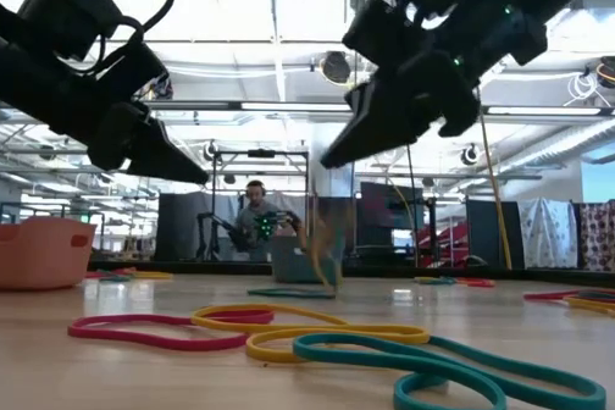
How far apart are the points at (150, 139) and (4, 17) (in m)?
0.16
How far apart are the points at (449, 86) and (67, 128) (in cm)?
32.5
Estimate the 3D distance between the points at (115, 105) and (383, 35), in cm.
21.8
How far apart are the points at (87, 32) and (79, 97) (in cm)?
6.4
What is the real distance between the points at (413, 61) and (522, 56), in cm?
17.0
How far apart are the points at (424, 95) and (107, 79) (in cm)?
27.6
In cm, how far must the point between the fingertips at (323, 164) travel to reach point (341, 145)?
2.4
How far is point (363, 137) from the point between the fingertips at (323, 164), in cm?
4.1
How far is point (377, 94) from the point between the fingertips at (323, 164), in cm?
7.4
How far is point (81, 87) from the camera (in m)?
0.36
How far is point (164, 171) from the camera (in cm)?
38.5
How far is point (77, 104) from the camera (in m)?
0.36
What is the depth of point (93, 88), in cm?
36.7
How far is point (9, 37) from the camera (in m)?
0.36
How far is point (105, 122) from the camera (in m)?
0.30
